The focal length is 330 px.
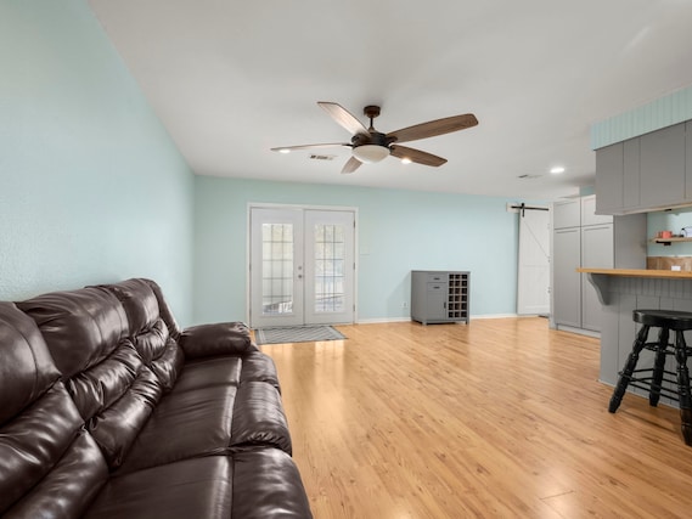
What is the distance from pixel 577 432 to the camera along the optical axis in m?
2.22

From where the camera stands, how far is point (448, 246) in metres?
6.46

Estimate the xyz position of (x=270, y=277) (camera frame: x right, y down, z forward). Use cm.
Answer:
(-127, 30, 544)

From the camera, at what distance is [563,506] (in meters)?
1.55

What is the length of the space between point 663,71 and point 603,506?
9.07ft

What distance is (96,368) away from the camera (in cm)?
118

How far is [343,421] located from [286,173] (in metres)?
3.68

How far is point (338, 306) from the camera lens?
580 cm

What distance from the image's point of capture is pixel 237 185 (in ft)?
17.2

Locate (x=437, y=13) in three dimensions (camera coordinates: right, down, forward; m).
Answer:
(0.48, -1.31, 1.78)

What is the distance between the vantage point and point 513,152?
13.3 ft

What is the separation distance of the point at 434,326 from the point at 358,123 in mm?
4246

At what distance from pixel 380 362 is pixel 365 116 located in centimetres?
252

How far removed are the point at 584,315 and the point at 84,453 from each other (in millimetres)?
6085

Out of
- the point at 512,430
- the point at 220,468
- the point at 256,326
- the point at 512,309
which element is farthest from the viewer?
the point at 512,309

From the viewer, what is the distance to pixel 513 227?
267 inches

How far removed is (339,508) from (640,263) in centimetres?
395

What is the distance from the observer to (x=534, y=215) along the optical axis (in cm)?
684

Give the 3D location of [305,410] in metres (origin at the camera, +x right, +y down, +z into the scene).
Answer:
(-0.30, 1.12, 2.44)

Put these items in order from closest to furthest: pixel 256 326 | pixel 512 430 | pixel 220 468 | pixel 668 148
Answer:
1. pixel 220 468
2. pixel 512 430
3. pixel 668 148
4. pixel 256 326

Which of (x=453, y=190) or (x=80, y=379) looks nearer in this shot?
(x=80, y=379)

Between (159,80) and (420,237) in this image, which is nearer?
(159,80)

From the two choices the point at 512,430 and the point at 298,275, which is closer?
the point at 512,430
